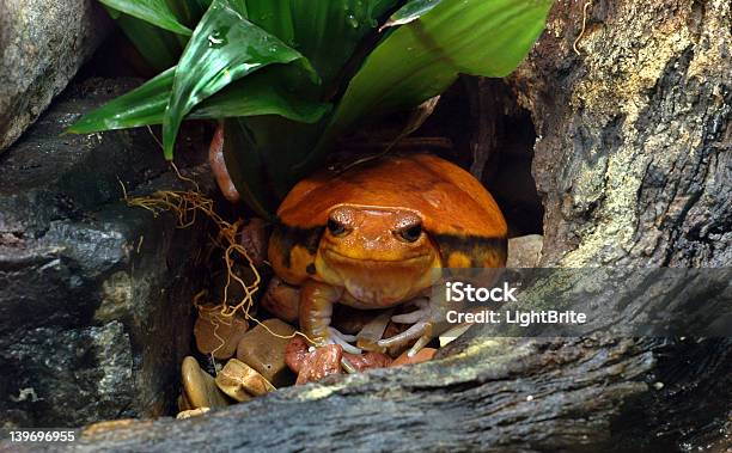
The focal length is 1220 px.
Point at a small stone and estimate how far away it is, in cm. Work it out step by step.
Pixel: (268, 350)
Opposite edges: (262, 323), (276, 386)
Size in pixels = √((276 - 262)² + (386 - 323)²) = 65 px
True size ≈ 2.3 cm
Depth = focal length × true size / size in pixels = 1220 × 2.3 / 65 = 43.2 cm
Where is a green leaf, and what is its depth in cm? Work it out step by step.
Pixel: (209, 109)
Opposite edges: (66, 130), (327, 104)
Size in pixels = √((327 - 66)² + (130 - 104)²) = 262 px
True size ≈ 8.4 cm
Depth = focal length × true size / size in pixels = 1220 × 8.4 / 262 = 39.1 cm
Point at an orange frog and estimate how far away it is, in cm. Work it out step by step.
Pixel: (383, 240)
Opposite edges: (278, 274), (495, 204)
Size in pixels = √((495 - 278)² + (274 - 204)²) = 228 px
True size ≈ 8.0 cm
Depth = focal length × true size / size in pixels = 1220 × 8.0 / 228 = 42.8 cm
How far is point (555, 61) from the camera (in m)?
0.437
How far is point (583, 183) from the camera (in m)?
0.402
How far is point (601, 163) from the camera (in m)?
0.404
